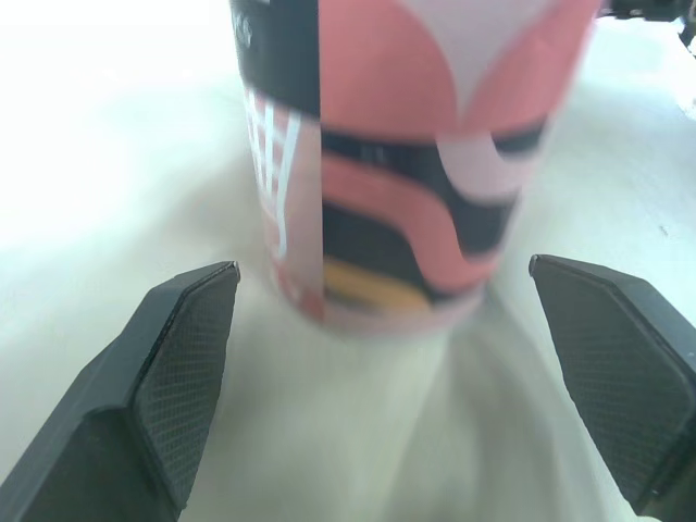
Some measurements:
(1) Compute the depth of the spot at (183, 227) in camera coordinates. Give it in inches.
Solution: 5.3
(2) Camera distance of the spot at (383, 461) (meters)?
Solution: 0.089
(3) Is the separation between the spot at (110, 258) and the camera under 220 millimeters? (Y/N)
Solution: Y
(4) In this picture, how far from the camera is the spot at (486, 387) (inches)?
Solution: 4.0
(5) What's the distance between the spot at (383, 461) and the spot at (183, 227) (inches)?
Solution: 3.6
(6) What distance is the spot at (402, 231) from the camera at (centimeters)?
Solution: 8.2
